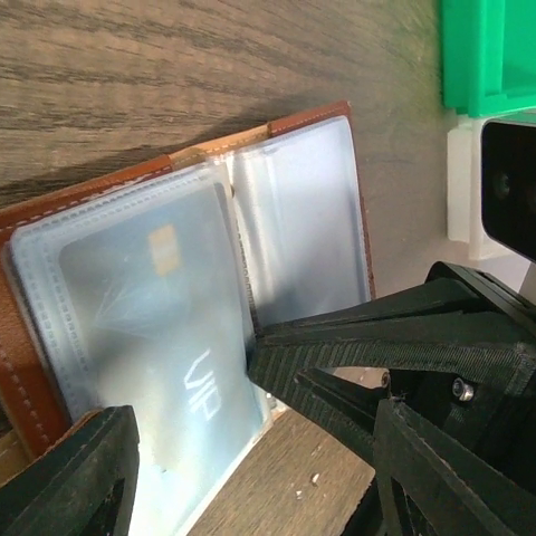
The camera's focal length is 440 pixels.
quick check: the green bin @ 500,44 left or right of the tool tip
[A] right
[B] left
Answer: [A] right
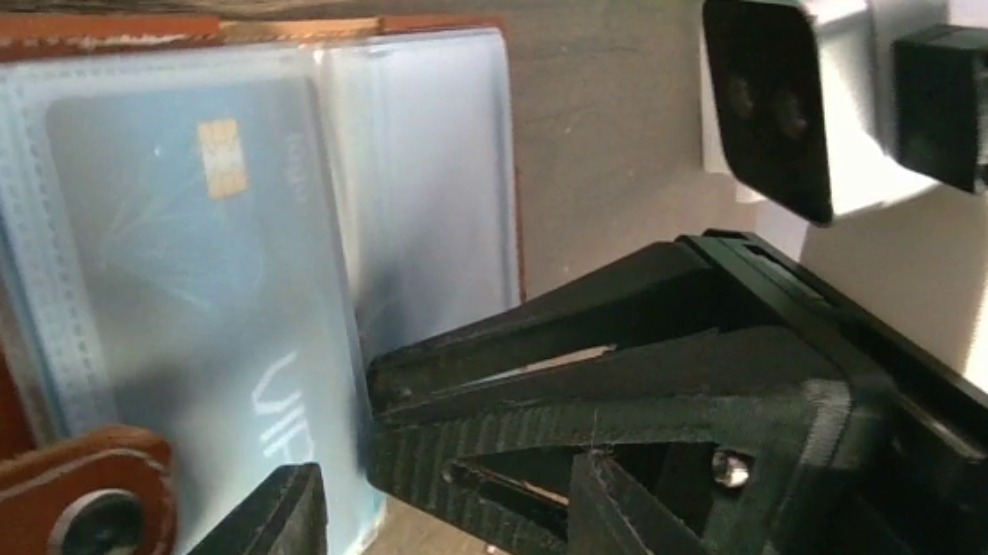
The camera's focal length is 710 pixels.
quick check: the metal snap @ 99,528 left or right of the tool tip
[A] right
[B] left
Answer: [B] left
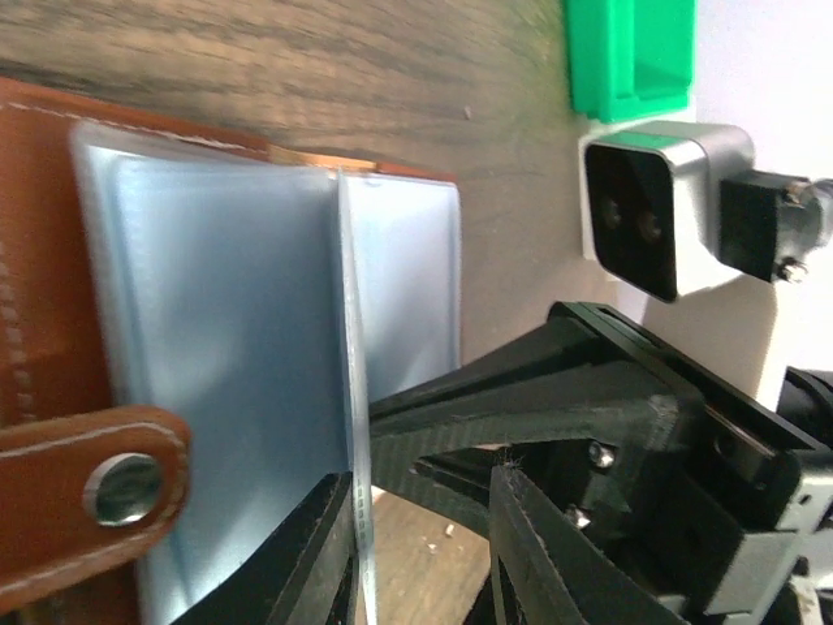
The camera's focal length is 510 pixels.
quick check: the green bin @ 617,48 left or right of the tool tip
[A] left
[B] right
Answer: [B] right
